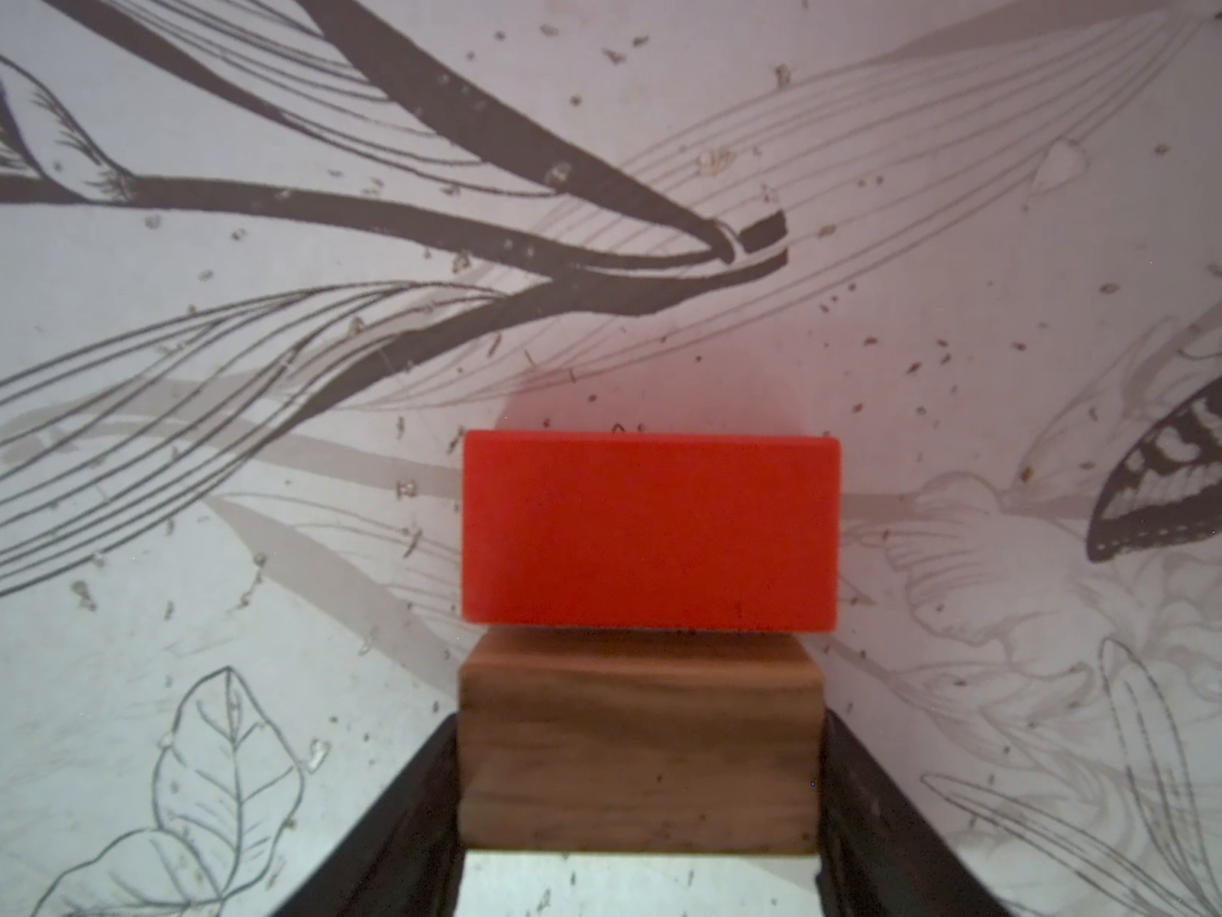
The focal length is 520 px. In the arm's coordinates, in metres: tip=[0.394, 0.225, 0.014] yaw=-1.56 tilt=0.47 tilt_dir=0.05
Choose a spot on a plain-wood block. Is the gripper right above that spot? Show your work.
Plain-wood block: at (639, 763)
Where the gripper would land: (642, 744)
Gap right in the image ≈ 0.000 m
Gap up in the image ≈ 0.004 m
Image right, in the arm's axes = (cos(yaw), sin(yaw)) = (cos(-1.56), sin(-1.56)) = (0.011, -1.000)
Image up, in the arm's axes = (-sin(yaw), cos(yaw)) = (1.000, 0.011)
Move = gap right × image right + gap up × image up = 0.000 × (0.011, -1.000) + 0.004 × (1.000, 0.011) = (0.004, 0.000) m
New position = tip + move = (0.394, 0.225) + (0.004, 0.000) = (0.398, 0.225) m
Length of the move = √(0.004² + 0.000²) = 0.004 m
Lined up (within 0.02 m)? 0.004 < 0.02, so yes
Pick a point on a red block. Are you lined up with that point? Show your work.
Red block: at (651, 536)
Where the gripper would land: (642, 744)
Gap right in the image ≈ 0.001 m
Gap up in the image ≈ 0.038 m
Image right, in the arm's axes = (cos(yaw), sin(yaw)) = (cos(-1.56), sin(-1.56)) = (0.011, -1.000)
Image up, in the arm's axes = (-sin(yaw), cos(yaw)) = (1.000, 0.011)
Move = gap right × image right + gap up × image up = 0.001 × (0.011, -1.000) + 0.038 × (1.000, 0.011) = (0.038, -0.001) m
New position = tip + move = (0.394, 0.225) + (0.038, -0.001) = (0.432, 0.224) m
Length of the move = √(0.038² + (-0.001)²) = 0.038 m
Lined up (within 0.02 m)? 0.038 ≥ 0.02, so no
